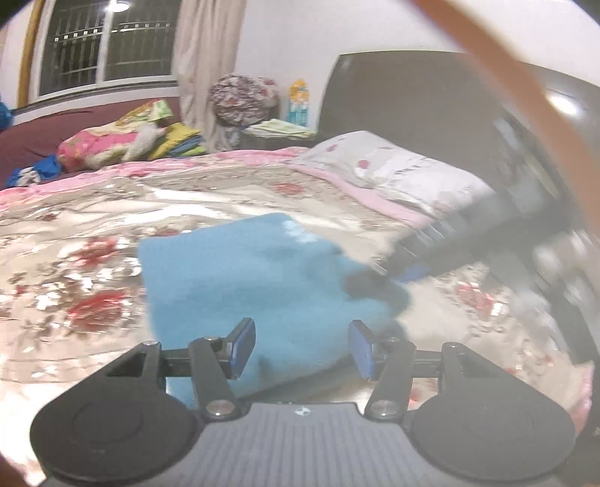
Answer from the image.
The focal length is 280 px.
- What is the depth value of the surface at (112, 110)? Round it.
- 144 cm
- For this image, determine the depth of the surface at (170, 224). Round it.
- 50 cm
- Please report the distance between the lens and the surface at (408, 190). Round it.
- 67 cm
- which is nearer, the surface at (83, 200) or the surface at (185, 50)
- the surface at (83, 200)
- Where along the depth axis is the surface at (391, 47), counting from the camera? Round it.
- 106 cm
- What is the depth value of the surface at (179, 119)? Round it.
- 173 cm
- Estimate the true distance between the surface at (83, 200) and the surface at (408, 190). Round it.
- 87 cm
